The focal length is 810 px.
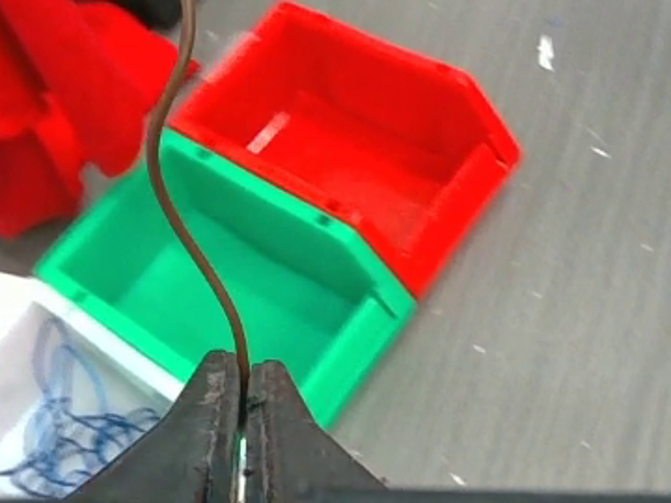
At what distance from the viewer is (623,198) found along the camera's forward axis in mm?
522

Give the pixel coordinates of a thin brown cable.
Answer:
(181, 231)

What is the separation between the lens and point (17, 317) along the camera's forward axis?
439 mm

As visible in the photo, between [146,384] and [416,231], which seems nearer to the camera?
[146,384]

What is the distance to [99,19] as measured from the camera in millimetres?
609

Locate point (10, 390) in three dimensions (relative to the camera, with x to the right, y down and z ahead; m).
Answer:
(-0.194, 0.083, 0.461)

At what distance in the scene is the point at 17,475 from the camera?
0.46m

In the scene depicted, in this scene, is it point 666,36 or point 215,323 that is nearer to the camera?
point 215,323

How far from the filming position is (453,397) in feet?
1.54

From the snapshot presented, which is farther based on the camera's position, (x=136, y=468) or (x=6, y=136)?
(x=6, y=136)

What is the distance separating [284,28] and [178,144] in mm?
113

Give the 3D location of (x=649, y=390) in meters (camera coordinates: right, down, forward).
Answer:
(0.172, 0.077, 0.463)

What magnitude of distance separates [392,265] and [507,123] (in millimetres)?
158

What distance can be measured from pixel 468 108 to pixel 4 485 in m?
0.36

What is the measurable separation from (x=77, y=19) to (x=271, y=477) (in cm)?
33.3

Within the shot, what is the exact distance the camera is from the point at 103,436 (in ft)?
1.53

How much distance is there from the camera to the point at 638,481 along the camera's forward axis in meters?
0.44

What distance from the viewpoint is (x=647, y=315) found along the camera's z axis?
19.07 inches
